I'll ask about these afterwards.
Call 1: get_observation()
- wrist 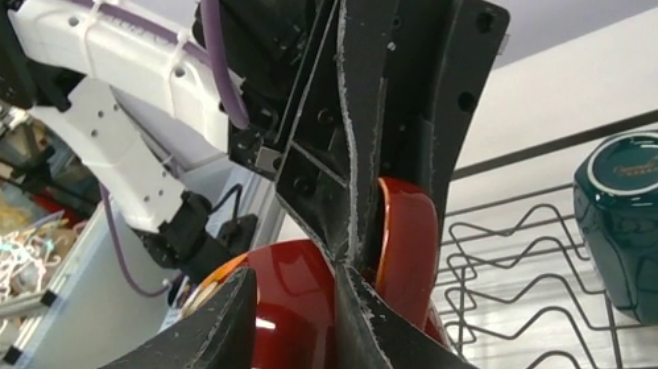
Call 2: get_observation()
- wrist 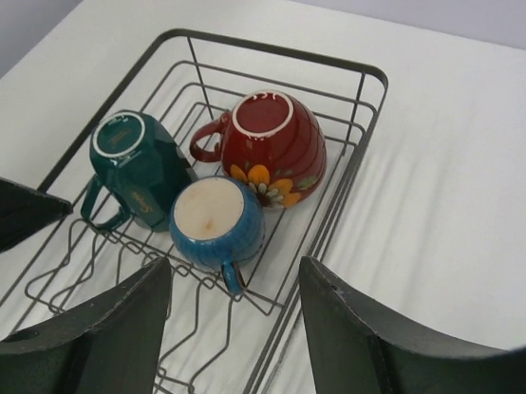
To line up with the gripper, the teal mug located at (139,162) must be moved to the right in this image.
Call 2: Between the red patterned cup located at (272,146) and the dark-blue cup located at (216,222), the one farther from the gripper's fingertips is the red patterned cup.
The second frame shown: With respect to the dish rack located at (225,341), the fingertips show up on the right side of the frame.
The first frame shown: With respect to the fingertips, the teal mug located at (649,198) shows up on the right side of the frame.
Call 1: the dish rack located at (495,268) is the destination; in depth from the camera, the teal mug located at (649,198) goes farther
